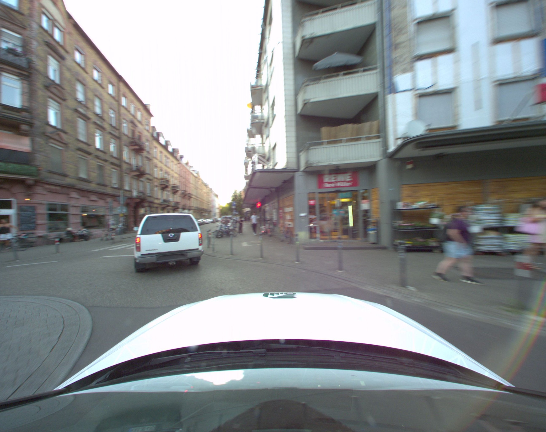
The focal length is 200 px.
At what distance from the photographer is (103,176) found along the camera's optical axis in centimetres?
2135

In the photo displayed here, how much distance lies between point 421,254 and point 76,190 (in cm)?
2465

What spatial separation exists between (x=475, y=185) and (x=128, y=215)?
32.1 metres

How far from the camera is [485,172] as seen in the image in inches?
282

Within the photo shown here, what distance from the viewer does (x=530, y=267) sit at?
4.79 metres

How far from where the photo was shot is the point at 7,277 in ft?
19.8

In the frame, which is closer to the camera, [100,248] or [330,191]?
[330,191]

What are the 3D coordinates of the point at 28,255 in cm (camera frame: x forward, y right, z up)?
(1072, -1303, -209)

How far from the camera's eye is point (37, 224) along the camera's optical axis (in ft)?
46.1

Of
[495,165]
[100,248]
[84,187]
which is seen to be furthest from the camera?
[84,187]

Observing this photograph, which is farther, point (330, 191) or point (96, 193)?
point (96, 193)

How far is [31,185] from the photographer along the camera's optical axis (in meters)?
13.3

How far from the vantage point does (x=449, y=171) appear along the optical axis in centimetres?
742

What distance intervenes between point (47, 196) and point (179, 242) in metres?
16.6

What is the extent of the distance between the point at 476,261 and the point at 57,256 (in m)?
17.1

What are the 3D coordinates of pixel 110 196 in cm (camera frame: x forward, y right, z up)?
(2225, -1810, 192)

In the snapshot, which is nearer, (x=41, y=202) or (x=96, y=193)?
(x=41, y=202)

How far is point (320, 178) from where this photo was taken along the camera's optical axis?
9.56 meters

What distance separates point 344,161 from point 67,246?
18.5 m

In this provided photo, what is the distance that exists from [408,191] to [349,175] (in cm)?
241

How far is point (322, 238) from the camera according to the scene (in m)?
9.53

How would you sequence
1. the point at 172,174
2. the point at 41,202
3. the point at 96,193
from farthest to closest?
the point at 172,174 → the point at 96,193 → the point at 41,202

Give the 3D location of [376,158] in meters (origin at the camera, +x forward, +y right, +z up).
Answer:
(8.23, 4.03, 2.21)
